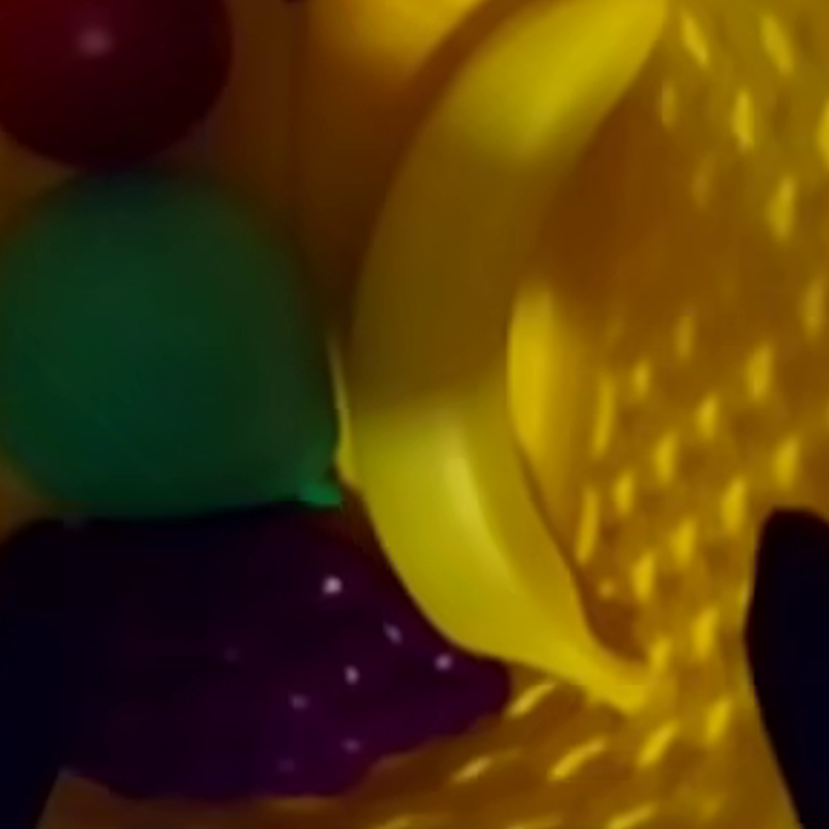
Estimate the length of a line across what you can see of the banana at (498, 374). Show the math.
Real span ≈ 13.0 cm
Opposite edges: (491, 654), (508, 12)
Span in the image = √((508 − 491)² + (654 − 12)²) = 642 px
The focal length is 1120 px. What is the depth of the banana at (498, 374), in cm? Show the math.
Distance = focal length × real span / span in the image = 1120 × 13.0 / 642 = 22.7 cm
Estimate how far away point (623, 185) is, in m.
0.232
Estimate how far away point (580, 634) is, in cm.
23.0
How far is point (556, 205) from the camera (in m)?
0.233
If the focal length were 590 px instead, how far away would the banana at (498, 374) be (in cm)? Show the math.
Distance = focal length × real span / span in the image = 590 × 13.0 / 642 = 11.9 cm
